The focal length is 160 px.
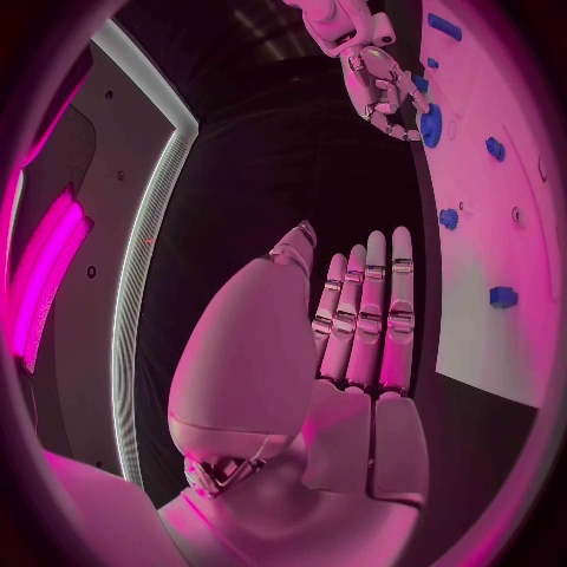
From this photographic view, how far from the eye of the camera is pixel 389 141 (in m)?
0.57

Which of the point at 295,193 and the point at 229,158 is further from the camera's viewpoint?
the point at 229,158

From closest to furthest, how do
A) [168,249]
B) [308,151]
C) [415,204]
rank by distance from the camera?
[415,204], [308,151], [168,249]

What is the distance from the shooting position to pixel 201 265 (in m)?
0.78

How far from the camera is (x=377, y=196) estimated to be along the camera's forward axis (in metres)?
0.56

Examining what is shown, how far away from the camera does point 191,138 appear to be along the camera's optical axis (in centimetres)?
118.6

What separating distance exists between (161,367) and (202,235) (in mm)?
680

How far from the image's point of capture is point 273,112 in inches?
35.63

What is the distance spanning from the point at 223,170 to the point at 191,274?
0.57 meters

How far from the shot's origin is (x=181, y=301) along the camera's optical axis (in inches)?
30.38

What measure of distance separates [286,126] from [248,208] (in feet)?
1.70

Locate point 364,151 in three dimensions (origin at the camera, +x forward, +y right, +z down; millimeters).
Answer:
(612, 370, -504)

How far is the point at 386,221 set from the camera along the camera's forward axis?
54.1 centimetres

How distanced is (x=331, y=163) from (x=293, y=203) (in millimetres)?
247

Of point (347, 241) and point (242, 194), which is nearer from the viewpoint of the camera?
point (347, 241)

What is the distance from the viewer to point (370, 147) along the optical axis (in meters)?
0.60

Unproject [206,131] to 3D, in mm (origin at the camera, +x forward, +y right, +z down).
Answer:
(1188, -788, -1201)

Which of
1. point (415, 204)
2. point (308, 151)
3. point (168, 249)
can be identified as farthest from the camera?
point (168, 249)

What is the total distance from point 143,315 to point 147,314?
0.06 meters

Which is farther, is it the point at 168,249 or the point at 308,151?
the point at 168,249

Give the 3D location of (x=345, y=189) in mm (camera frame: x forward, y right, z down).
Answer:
(610, 250, -321)

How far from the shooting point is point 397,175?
21.66 inches

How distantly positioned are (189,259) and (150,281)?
0.45 meters
